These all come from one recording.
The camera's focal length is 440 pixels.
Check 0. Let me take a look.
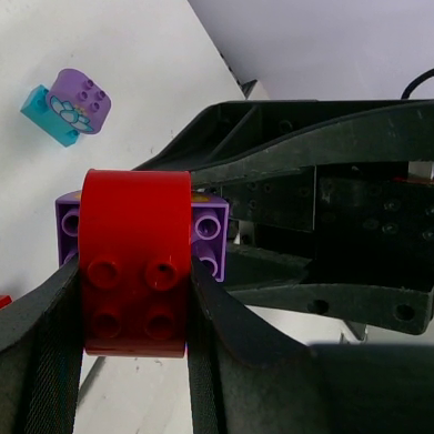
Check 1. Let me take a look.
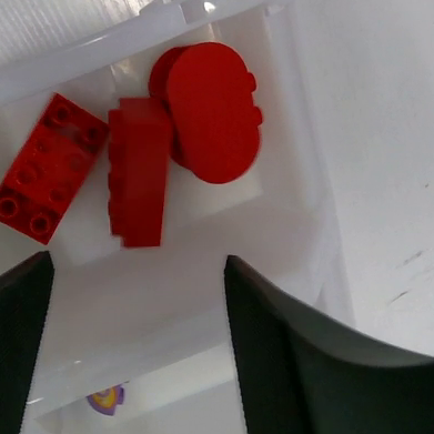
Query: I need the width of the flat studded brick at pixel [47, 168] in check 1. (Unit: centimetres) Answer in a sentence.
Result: A gripper closing on the flat studded brick at pixel [47, 168] in check 1 needs an opening of about 3.2 cm.
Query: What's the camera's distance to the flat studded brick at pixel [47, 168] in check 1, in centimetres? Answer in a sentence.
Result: The estimated depth of the flat studded brick at pixel [47, 168] in check 1 from the camera is 20.2 cm.
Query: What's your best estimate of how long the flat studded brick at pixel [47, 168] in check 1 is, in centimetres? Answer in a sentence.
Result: Judging from the image, the flat studded brick at pixel [47, 168] in check 1 is about 6.4 cm long.
